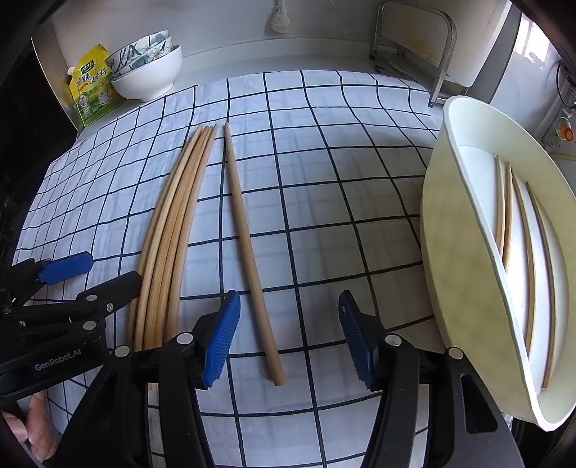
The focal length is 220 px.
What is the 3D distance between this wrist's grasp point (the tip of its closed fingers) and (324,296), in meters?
0.021

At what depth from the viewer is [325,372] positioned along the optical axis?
112 mm

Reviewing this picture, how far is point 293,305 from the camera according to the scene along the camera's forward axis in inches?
5.12

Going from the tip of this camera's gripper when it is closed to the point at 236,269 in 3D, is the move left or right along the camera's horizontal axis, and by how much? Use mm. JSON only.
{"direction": "left", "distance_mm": 35}

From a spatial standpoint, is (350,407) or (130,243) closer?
(350,407)

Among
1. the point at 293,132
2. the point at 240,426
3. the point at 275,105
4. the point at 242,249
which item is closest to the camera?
the point at 240,426

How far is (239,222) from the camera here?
152 millimetres

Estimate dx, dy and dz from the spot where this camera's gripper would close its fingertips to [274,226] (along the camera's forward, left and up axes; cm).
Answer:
(2.4, 1.1, 5.0)

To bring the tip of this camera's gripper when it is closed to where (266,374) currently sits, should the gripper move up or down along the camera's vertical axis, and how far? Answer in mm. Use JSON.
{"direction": "down", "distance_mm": 38}

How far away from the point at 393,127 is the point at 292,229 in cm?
17.2

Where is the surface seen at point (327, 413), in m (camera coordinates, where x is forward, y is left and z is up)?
(0.100, -0.022, -0.097)

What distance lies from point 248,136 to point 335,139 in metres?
0.084

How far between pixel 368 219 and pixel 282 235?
0.208 feet

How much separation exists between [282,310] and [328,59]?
44.0cm

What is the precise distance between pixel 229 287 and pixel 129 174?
7.01 inches

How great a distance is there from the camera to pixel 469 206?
0.066 m

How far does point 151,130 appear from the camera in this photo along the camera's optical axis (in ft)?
0.707

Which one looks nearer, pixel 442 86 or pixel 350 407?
pixel 350 407

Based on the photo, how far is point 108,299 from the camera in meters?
0.092

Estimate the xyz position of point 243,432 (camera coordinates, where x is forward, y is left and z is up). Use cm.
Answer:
(9.5, 2.7, -11.1)

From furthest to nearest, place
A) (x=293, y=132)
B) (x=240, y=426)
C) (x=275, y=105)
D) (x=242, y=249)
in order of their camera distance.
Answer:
1. (x=275, y=105)
2. (x=293, y=132)
3. (x=242, y=249)
4. (x=240, y=426)

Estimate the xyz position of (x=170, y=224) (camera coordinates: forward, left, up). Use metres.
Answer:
(0.148, 0.089, 0.016)

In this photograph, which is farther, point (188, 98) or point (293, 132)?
point (188, 98)

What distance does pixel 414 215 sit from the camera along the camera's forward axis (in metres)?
0.154

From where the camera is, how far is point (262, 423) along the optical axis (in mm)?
98

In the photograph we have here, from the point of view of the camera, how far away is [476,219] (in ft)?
0.203

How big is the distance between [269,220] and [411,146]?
16.6 cm
